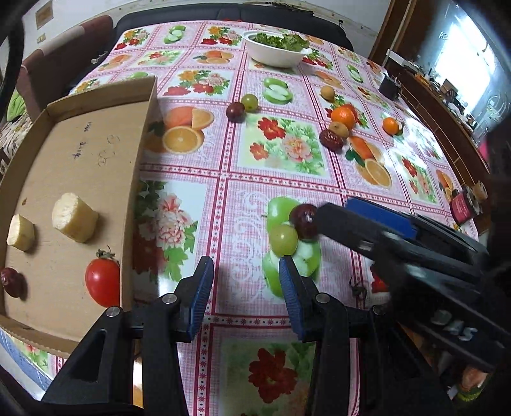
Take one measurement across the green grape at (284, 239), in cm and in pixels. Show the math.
Real size ~ 2.1 cm
Edge pixels: (269, 242), (297, 237)
Size in the image = sqrt((297 - 269)**2 + (242 - 237)**2) = 28 px
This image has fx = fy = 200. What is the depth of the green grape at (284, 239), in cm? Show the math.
Depth = focal length * real size / size in the image = 200 * 2.1 / 28 = 15.0 cm
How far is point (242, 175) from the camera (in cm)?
18.0
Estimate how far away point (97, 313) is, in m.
0.10
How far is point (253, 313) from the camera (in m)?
0.12
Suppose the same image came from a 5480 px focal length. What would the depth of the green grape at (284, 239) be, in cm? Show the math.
Depth = focal length * real size / size in the image = 5480 * 2.1 / 28 = 411.0 cm
